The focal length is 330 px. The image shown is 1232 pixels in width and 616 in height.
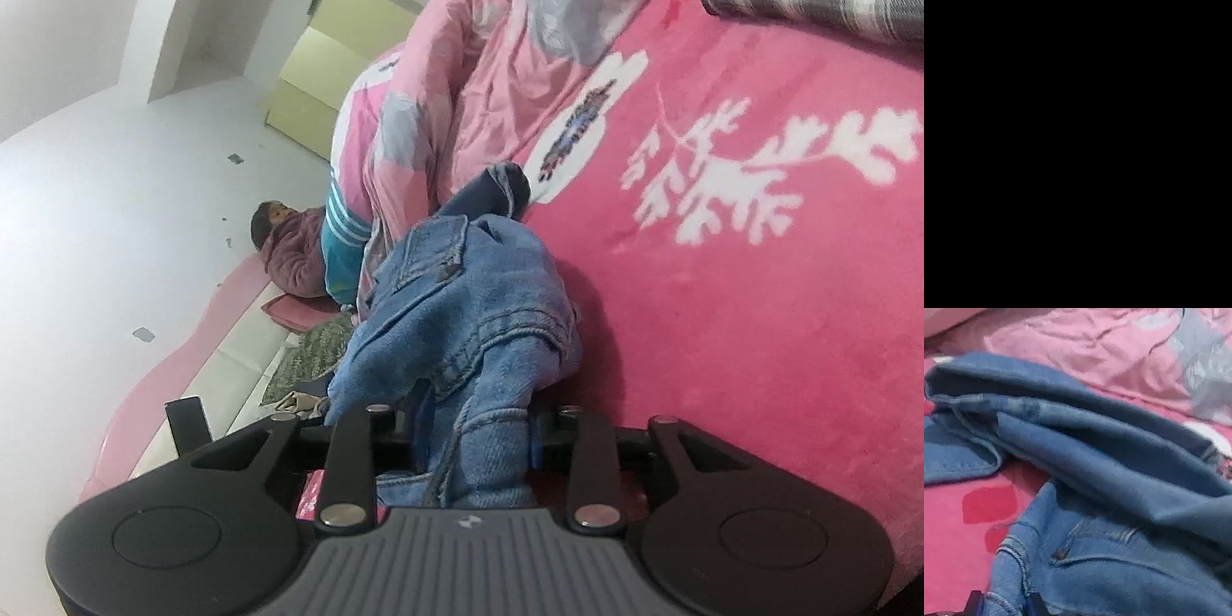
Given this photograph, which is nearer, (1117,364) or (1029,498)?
(1029,498)

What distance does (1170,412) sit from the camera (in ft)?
1.82

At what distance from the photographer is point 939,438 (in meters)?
0.31

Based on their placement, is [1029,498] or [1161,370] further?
[1161,370]

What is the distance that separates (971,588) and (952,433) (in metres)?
0.19

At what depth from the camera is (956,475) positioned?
0.26 metres

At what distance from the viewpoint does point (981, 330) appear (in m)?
0.60

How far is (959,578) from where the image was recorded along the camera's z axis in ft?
0.59

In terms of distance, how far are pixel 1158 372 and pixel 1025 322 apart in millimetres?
266

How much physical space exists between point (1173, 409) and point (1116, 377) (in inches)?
4.36

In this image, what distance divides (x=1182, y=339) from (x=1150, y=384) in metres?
0.17

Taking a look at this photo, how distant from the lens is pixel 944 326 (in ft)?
1.87

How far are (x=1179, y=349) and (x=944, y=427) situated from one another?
47.5cm

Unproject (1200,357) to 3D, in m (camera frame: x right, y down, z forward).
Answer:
(0.243, -0.208, 0.589)

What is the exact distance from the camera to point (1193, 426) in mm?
535

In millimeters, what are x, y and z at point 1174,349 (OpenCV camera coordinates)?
(191, -219, 596)

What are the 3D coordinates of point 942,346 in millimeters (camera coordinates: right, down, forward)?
(-261, -247, 611)

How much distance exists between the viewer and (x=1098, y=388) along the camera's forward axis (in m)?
0.56

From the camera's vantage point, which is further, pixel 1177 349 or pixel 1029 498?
pixel 1177 349

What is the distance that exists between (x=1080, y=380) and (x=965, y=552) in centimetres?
42.0

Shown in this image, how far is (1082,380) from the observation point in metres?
0.56
